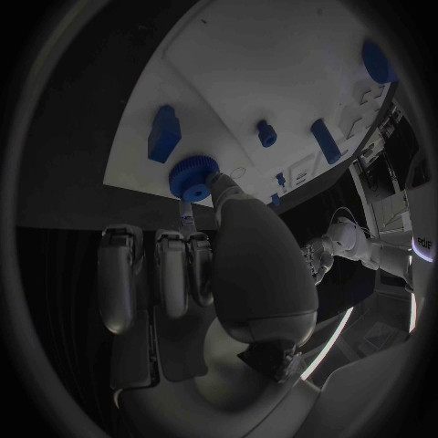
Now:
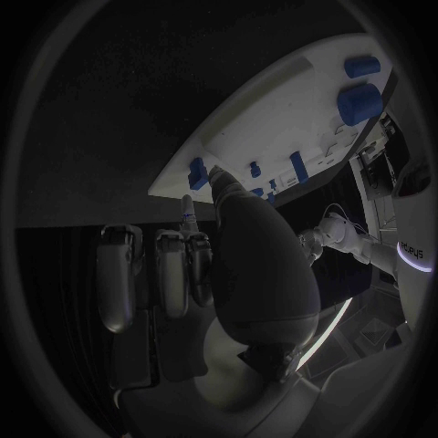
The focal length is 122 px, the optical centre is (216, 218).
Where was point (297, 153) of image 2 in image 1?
[320, 122]
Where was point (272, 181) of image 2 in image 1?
[279, 175]
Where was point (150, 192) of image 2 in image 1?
[109, 181]
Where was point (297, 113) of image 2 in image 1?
[328, 40]
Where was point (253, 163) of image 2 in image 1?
[263, 125]
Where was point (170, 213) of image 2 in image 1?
[149, 217]
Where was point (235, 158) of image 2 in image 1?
[234, 106]
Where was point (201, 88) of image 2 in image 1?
out of view
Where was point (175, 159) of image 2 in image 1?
[132, 112]
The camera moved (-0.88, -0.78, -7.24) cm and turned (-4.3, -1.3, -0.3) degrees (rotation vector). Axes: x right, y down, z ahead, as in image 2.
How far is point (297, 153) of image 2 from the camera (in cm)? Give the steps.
Match in image 1: (320, 122)
Lens distortion: too large to triangulate
Depth ≈ 14.8 cm
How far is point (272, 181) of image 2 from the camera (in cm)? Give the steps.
Match in image 1: (279, 175)
Lens distortion: too large to triangulate
Depth ≈ 27.0 cm
